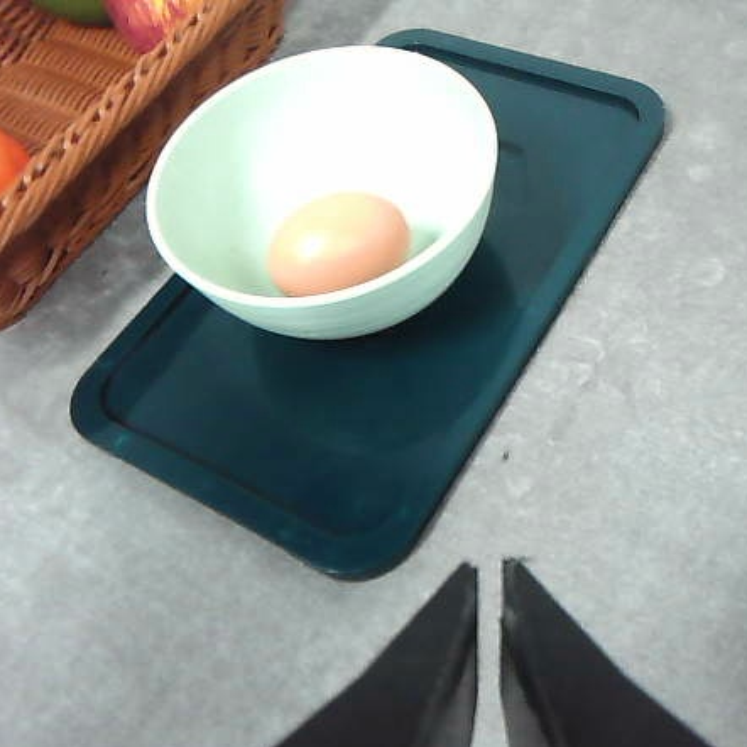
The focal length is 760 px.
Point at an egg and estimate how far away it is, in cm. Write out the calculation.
Position in the image: (340, 242)
Opposite edges: (265, 265), (405, 218)
Size in pixels = sqrt((405 - 265)**2 + (265 - 218)**2) = 148 px
Actual size ~ 6.0 cm
Distance = focal length * actual size / size in pixels = 760 * 6.0 / 148 = 30.8 cm
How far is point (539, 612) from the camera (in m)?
0.104
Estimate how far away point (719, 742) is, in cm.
23.5
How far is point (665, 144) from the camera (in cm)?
35.8
